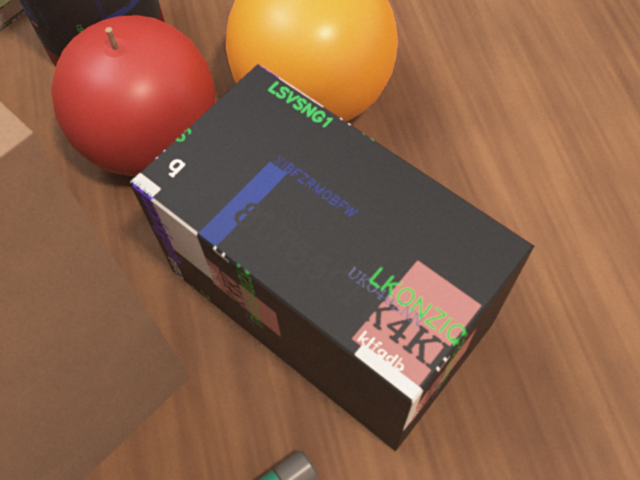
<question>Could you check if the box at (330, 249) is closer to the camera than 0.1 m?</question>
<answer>No</answer>
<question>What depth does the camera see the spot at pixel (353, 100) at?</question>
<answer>0.310 m</answer>
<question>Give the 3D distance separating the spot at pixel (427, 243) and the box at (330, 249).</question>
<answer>0.031 m</answer>
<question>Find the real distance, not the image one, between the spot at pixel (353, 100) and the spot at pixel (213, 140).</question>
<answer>0.078 m</answer>
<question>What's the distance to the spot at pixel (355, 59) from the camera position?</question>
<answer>0.297 m</answer>
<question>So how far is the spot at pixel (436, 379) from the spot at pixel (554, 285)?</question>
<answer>0.102 m</answer>
